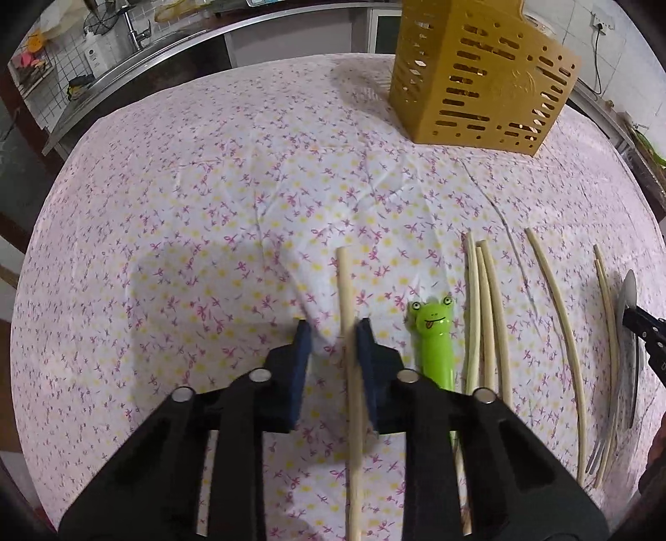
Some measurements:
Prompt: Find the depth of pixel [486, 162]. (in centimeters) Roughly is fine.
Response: 18 cm.

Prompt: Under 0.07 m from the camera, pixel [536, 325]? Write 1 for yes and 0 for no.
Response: 0

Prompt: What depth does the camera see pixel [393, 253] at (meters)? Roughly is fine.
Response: 0.14 m.

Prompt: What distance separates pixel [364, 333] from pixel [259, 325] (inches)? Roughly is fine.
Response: 2 in.

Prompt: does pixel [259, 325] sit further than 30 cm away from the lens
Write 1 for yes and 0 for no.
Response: 0

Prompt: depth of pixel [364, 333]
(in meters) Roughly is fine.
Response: 0.11 m.

